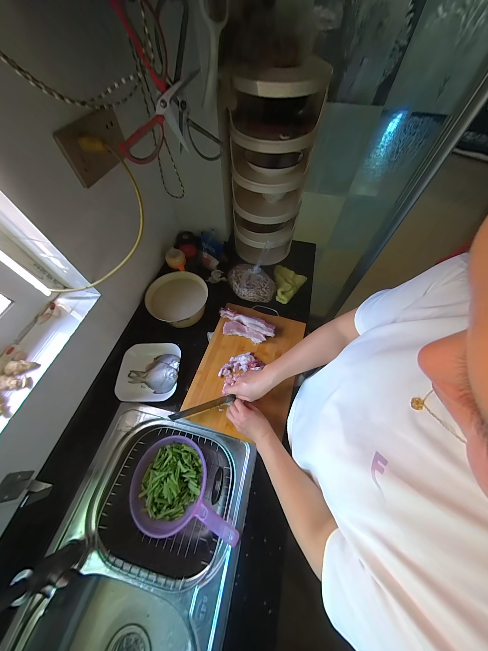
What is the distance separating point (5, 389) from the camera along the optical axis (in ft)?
1.367

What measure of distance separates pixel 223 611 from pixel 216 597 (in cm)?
2.3

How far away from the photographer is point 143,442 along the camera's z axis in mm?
620

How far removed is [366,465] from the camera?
0.754 feet

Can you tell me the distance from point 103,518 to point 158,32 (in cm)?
96.3

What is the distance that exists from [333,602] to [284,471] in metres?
0.174

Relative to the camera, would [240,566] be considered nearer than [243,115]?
Yes

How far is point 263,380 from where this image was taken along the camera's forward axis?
0.501 meters

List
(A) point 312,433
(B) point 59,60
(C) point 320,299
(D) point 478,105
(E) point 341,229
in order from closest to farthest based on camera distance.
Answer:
(A) point 312,433, (B) point 59,60, (D) point 478,105, (E) point 341,229, (C) point 320,299

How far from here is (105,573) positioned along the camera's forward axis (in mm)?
461

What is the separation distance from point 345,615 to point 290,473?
0.184 metres

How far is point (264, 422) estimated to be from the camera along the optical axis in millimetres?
512

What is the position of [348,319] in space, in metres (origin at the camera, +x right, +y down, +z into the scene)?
(0.205, -0.011, 0.414)

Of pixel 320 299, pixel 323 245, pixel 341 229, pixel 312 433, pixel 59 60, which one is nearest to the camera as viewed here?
pixel 312 433

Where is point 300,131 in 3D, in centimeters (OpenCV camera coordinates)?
(15.4, -52.8, 57.3)

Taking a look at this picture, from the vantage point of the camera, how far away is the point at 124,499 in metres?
0.552

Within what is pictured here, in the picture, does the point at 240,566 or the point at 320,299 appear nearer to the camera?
the point at 240,566

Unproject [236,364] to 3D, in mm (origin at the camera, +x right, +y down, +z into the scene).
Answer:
(-22, 117, 643)

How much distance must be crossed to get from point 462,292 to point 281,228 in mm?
639

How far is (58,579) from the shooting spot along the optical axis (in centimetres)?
39.4

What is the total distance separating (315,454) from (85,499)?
0.604 meters

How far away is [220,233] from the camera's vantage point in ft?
2.750
